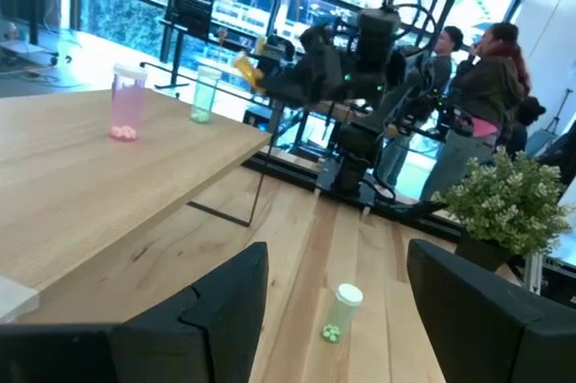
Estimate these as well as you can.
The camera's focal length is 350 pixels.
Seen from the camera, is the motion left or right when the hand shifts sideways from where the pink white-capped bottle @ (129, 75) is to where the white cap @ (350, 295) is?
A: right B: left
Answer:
A
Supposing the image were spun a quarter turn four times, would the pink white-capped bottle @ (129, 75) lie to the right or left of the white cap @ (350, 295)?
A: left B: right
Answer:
A
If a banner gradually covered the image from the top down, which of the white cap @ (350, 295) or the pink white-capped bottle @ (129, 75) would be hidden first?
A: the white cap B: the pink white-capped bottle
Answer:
B
